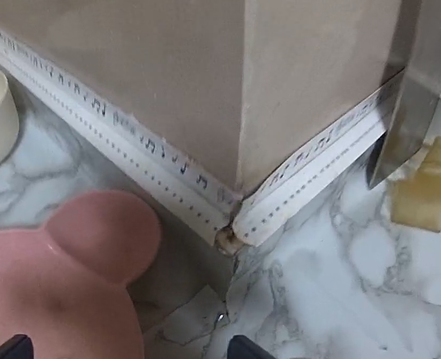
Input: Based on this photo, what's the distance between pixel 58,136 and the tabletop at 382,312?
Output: 27.3 cm or so.
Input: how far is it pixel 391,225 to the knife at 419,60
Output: Somewhere around 11.9 cm.
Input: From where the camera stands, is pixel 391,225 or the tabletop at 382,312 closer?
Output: Should be the tabletop at 382,312.
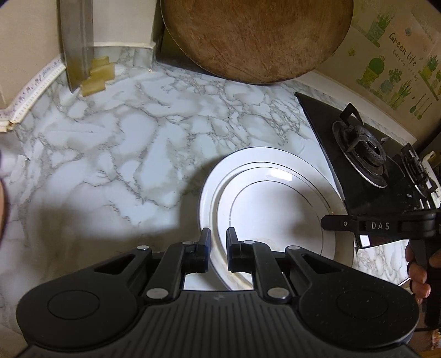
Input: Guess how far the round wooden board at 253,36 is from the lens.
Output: 31.6 cm or so.
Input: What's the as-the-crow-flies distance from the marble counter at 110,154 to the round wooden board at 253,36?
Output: I get 32.8 cm.
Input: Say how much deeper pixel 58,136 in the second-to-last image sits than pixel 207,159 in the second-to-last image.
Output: About 11.3 cm.
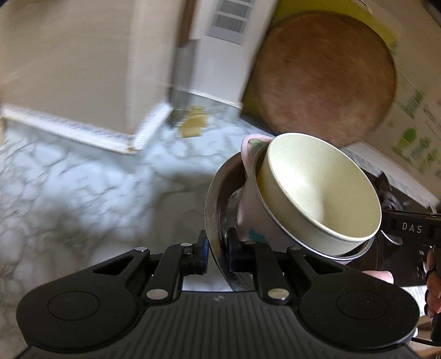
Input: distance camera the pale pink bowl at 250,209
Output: Looks like 13.5 cm.
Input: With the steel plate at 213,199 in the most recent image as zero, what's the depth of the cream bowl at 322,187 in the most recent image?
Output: The gap is 2.7 cm.
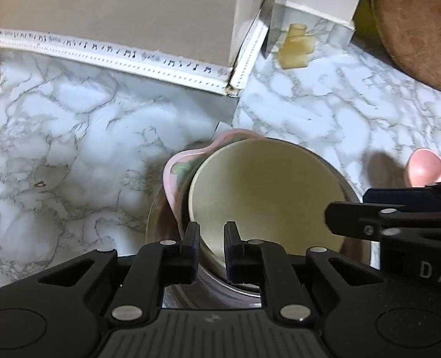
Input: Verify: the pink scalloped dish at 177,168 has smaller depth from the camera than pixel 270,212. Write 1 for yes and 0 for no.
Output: 0
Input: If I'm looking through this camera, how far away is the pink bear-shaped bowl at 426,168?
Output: The depth is 27.8 cm.
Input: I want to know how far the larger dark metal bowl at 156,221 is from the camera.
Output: 21.6 cm, roughly.
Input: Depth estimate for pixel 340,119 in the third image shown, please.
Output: The camera is 43.6 cm from pixel 340,119 in the third image shown.
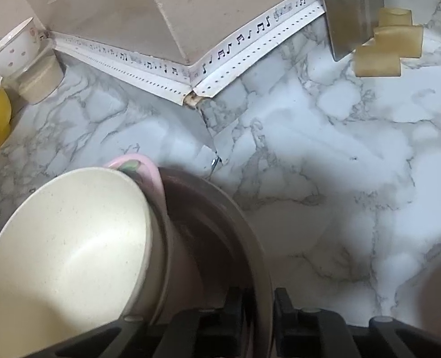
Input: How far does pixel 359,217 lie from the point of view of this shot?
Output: It's about 19.7 cm away.
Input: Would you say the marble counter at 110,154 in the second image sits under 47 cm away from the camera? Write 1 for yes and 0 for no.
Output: 1
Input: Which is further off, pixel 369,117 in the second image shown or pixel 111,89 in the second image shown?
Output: Probably pixel 369,117 in the second image shown.
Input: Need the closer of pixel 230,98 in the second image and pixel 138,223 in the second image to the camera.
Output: pixel 138,223 in the second image
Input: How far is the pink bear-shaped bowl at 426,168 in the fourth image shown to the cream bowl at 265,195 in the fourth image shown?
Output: Approximately 23.4 cm.
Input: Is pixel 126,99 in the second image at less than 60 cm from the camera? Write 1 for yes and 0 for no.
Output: 1
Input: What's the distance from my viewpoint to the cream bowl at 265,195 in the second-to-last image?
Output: I'd say 19.1 cm.
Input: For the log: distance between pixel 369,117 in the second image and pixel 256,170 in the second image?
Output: Approximately 71.1 cm.
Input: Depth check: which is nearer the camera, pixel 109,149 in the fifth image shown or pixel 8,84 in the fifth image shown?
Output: Pixel 109,149 in the fifth image shown is nearer the lens.
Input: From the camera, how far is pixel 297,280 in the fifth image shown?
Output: 18.7 cm, roughly.
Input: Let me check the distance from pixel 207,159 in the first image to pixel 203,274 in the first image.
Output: They're about 7.4 cm apart.
